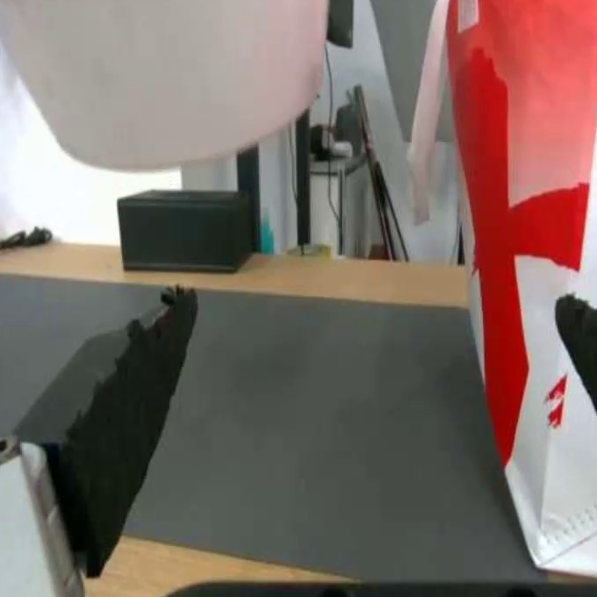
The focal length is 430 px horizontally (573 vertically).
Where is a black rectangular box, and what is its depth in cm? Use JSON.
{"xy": [184, 230], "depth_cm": 72.5}
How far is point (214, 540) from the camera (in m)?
0.277
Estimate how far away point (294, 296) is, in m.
0.650
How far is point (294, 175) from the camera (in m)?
1.659
